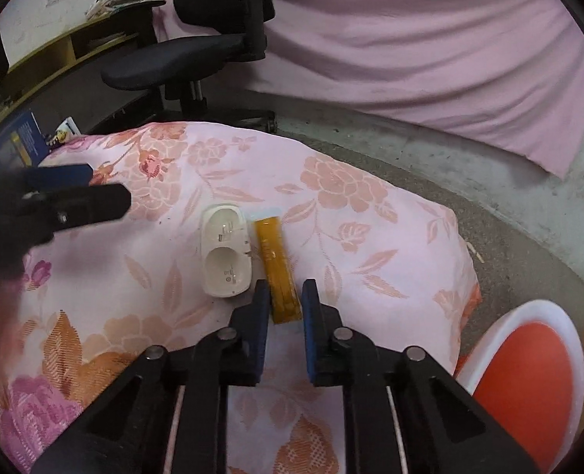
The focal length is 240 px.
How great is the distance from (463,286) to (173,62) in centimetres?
57.9

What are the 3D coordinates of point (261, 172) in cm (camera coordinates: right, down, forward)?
(-2.2, -4.6, 16.5)

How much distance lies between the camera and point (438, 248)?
137 mm

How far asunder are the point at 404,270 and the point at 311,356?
82 mm

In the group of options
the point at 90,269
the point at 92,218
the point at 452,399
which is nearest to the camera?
the point at 452,399

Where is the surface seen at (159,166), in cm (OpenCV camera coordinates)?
(-10.7, -5.6, 16.5)

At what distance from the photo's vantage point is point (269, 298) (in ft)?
0.346

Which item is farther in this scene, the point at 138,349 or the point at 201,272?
the point at 201,272

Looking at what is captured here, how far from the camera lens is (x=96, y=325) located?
86 mm

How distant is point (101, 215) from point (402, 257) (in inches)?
6.38

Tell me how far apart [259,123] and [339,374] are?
109.3 cm

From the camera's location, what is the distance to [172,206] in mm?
149

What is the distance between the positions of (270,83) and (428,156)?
694mm

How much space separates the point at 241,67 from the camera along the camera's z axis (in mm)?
746

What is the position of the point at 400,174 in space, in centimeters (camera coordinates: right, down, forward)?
(46.0, -26.0, 90.9)

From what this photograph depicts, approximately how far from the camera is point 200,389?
5.2 centimetres

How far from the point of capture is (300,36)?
1.930 feet

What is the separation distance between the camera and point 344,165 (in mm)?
177

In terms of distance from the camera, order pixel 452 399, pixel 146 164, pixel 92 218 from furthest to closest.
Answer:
pixel 146 164 > pixel 92 218 > pixel 452 399

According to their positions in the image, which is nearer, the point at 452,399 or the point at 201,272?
the point at 452,399

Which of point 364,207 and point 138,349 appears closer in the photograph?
point 138,349

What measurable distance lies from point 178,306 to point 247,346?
56mm

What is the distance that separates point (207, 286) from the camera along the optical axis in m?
0.115
